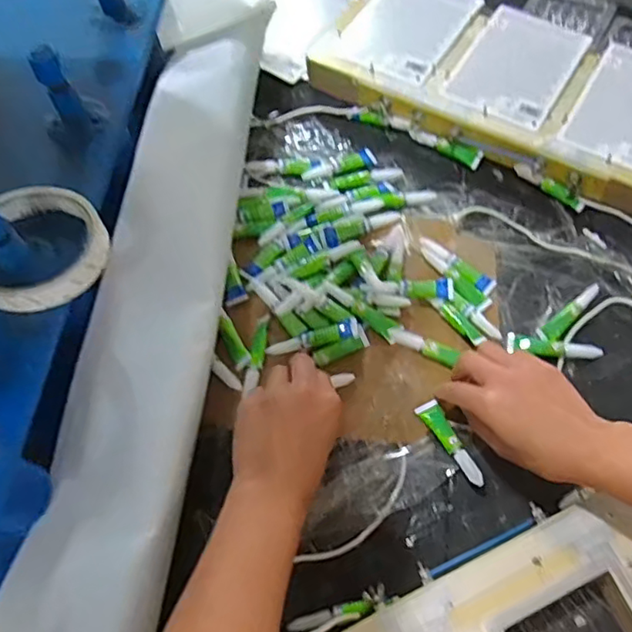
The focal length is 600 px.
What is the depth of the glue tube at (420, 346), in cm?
52.4
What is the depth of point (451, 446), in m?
0.487
